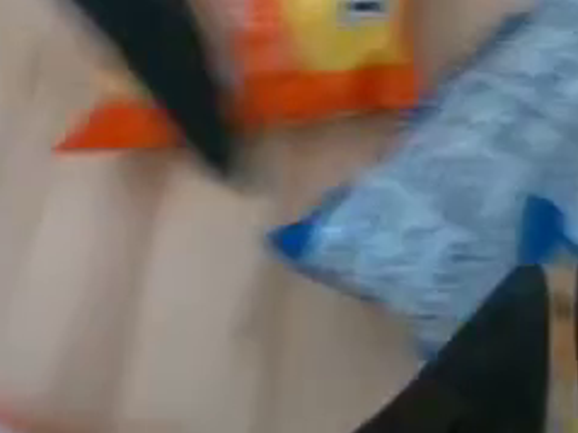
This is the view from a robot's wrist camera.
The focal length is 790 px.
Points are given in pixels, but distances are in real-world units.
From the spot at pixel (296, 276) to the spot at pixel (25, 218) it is 10 cm.
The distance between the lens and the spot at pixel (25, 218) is 28 cm.
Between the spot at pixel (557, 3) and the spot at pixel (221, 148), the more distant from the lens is the spot at pixel (557, 3).
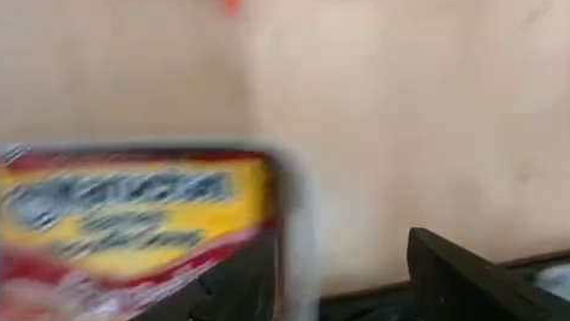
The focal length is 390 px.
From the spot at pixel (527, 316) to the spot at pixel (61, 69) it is 25 cm.
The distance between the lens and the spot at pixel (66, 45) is 23 cm.
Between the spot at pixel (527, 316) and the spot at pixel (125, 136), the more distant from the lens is the spot at pixel (125, 136).
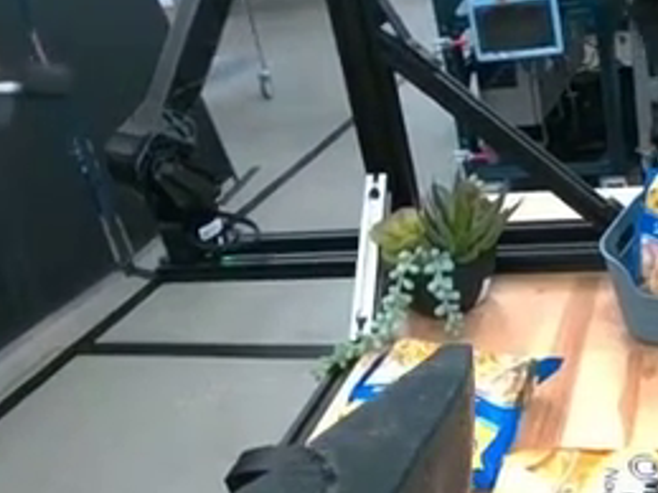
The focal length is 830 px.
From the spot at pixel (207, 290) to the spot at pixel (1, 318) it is 59 cm.
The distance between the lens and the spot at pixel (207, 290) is 286 cm.
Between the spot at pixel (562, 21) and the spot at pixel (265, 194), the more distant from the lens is the spot at pixel (265, 194).
